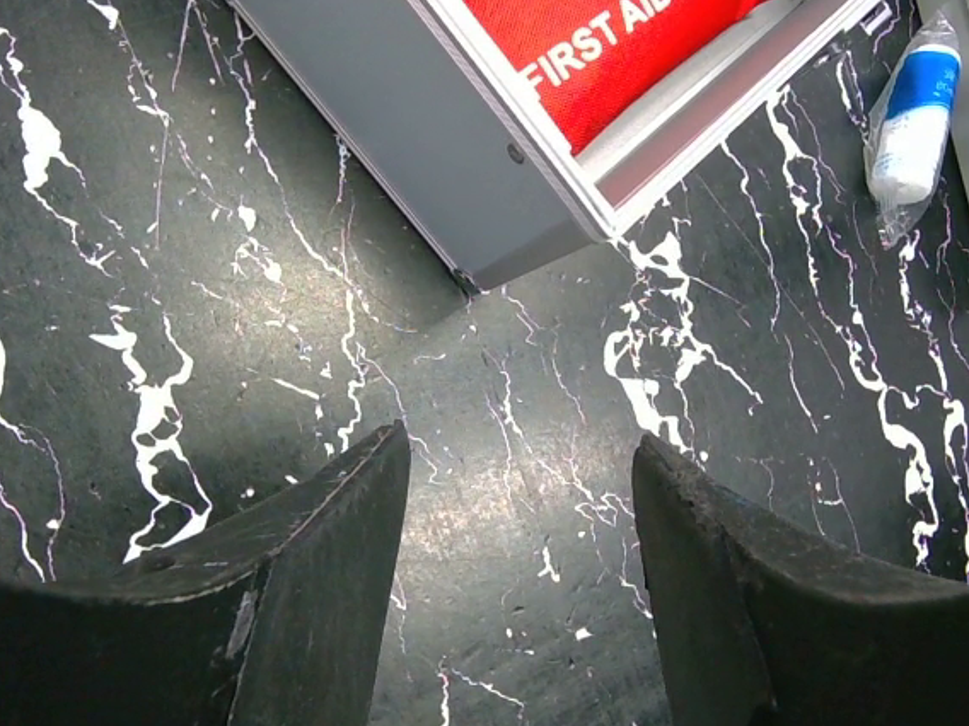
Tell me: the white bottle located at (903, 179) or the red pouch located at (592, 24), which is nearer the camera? The red pouch, I think.
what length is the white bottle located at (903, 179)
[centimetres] I make the white bottle located at (903, 179) about 8.7 cm.
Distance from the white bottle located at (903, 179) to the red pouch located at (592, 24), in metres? They're about 0.193 m apart.
